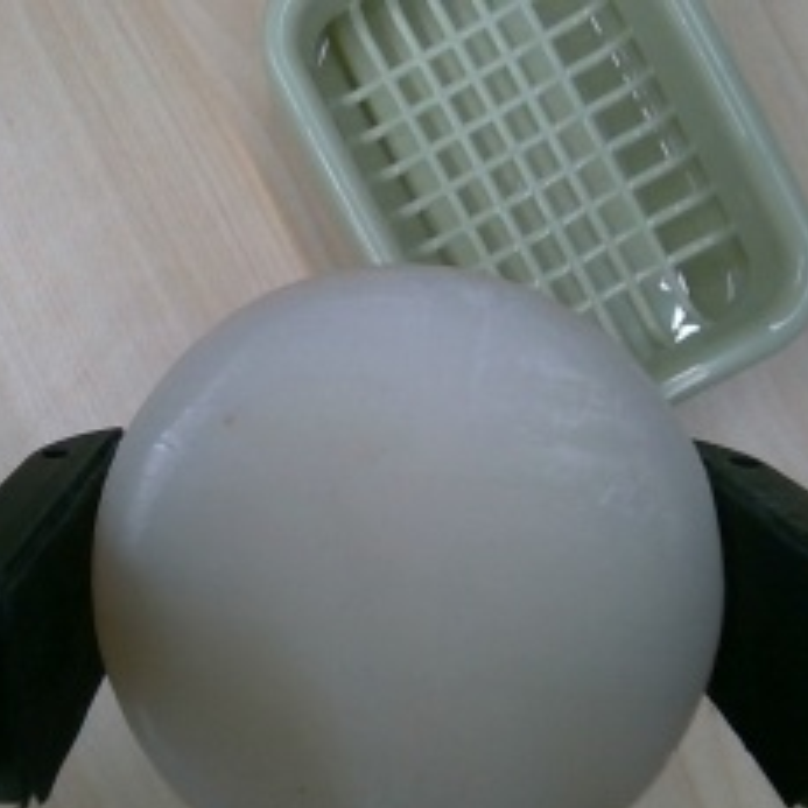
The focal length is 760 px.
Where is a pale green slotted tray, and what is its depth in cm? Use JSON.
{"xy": [536, 134], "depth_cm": 17.5}
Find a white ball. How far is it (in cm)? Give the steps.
Location: (410, 575)
Edges: (96, 554), (718, 554)
Size in pixels = 718 − 96 = 622 px
True size ≈ 6.4 cm
Distance = focal length × true size ÷ size in pixels = 760 × 6.4 ÷ 622 = 7.8 cm
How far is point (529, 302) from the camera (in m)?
0.078
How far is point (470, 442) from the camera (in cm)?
7.1
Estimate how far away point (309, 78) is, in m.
0.162
